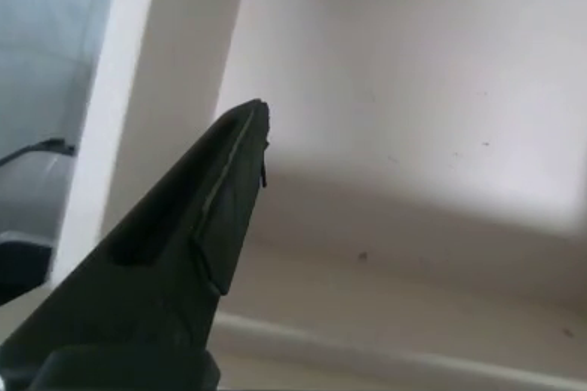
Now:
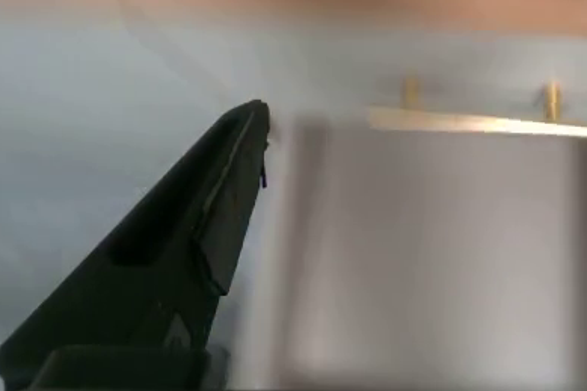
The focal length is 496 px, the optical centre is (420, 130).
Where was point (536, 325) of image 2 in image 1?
[534, 122]
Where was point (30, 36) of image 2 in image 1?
out of view
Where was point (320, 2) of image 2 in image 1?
out of view
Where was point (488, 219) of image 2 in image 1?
out of view
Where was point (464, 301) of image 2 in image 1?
[442, 73]
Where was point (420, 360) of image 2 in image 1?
[366, 142]
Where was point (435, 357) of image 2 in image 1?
[388, 141]
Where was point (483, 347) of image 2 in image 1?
[457, 140]
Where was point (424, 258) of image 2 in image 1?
[395, 3]
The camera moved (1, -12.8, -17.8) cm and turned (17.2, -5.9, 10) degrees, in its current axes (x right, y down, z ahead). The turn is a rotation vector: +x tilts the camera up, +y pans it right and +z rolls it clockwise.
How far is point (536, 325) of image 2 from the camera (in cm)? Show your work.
Same point in image 1: (534, 122)
Lens distortion: small
Without the rotation = (534, 122) rotated by (-17.2, 5.9, -10) degrees = (605, 250)
Disparity in y = 250 - 325 = -75 px
Pixels from centre = 250 - 130 = 120 px
Depth = (focal length × move down - pixels from centre × move ahead) / disparity = (496 × (-12.8) - 120 × (-17.8)) / (-75) = (-6348.8 - (-2136)) / (-75) = -4212.8 / (-75) = 56.2 cm
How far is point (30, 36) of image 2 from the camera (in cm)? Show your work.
Same point in image 1: out of view, so can't triangulate
Depth by eye ≈ 27.7 cm
